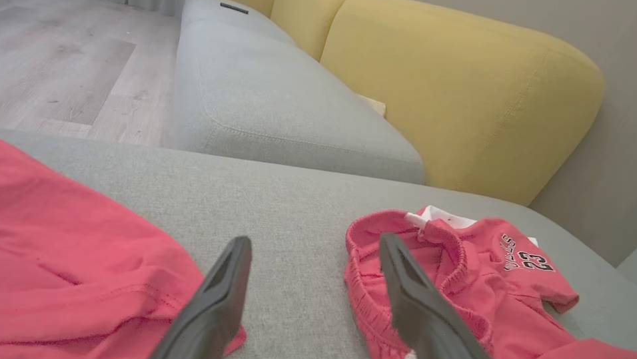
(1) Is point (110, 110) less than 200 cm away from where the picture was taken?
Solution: Yes
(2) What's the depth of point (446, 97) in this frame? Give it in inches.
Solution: In camera coordinates, point (446, 97) has a depth of 34.2 in.
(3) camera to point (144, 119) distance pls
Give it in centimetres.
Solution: The estimated depth of point (144, 119) from the camera is 124.3 cm.
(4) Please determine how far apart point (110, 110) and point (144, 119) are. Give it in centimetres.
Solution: Measured in 3D, the distance from point (110, 110) to point (144, 119) is 12.4 cm.
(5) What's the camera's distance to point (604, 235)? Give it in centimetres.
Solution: In camera coordinates, point (604, 235) has a depth of 77.5 cm.
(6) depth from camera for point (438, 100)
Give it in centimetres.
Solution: The distance from the camera to point (438, 100) is 89.3 cm.
